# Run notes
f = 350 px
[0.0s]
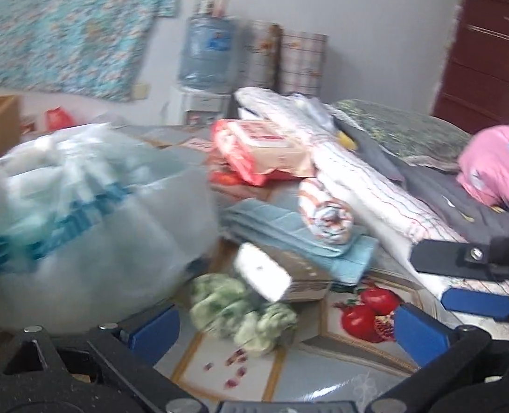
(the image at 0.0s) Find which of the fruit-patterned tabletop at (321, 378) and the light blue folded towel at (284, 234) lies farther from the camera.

the light blue folded towel

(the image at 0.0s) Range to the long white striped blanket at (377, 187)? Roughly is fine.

about 424 mm

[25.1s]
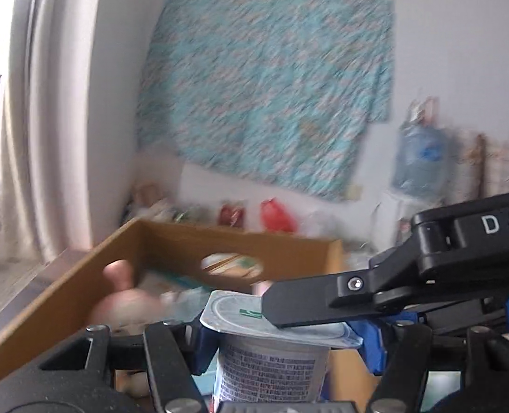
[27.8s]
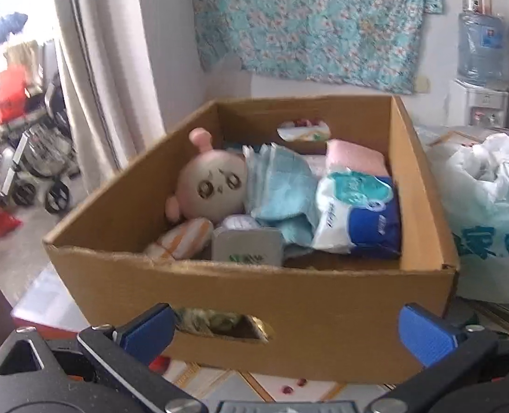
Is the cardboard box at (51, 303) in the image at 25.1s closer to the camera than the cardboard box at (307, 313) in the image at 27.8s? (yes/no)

no

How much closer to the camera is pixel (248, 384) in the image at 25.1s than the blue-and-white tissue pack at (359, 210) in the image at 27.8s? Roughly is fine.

189 mm

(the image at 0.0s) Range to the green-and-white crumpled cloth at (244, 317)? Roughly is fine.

about 212 mm

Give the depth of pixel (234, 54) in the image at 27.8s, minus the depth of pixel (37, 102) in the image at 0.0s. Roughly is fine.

392 mm

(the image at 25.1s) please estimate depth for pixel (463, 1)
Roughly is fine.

about 1498 mm

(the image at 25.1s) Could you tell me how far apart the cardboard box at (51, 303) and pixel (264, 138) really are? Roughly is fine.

about 1695 mm

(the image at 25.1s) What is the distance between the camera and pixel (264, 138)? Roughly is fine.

about 1860 mm

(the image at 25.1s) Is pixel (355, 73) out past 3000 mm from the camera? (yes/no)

no

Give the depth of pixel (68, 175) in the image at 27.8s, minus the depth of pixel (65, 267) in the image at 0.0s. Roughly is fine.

1792 mm

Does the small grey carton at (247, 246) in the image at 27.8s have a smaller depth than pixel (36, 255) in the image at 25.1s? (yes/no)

yes

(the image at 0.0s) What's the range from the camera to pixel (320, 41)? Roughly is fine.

about 1794 mm

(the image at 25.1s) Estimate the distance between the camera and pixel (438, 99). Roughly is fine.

about 1563 mm

